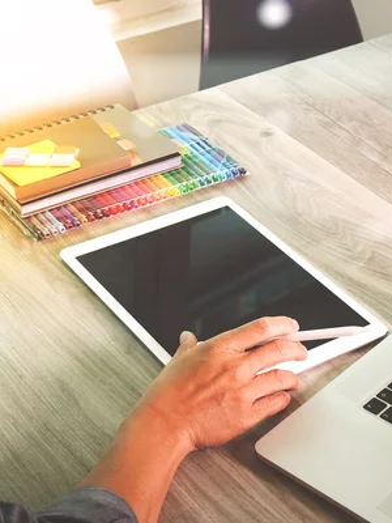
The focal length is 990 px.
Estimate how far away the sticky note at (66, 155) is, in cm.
141.3
